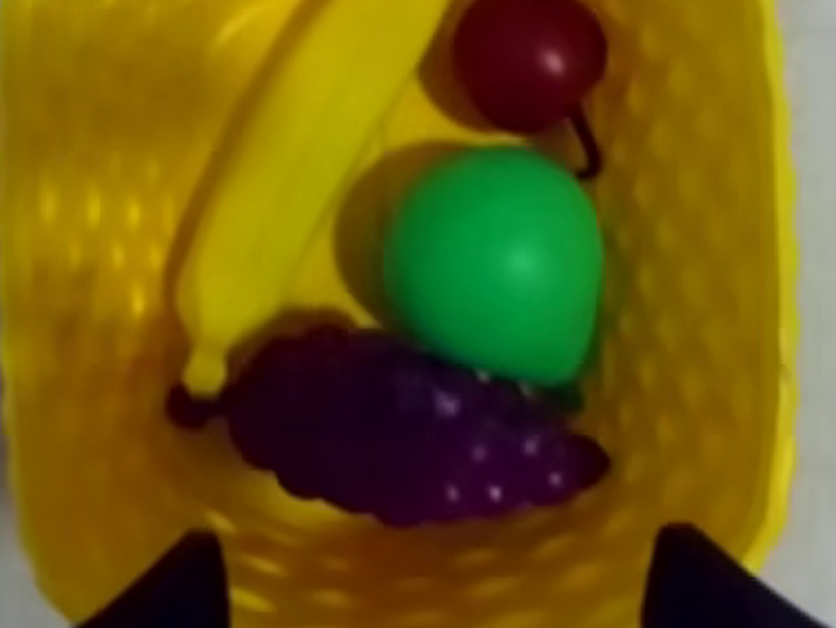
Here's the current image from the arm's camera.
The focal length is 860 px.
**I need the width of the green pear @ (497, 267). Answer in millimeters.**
65 mm

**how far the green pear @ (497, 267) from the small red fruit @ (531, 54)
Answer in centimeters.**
6.6 cm

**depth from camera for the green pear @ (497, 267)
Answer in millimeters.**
240 mm

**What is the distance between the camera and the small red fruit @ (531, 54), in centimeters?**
24.9 cm

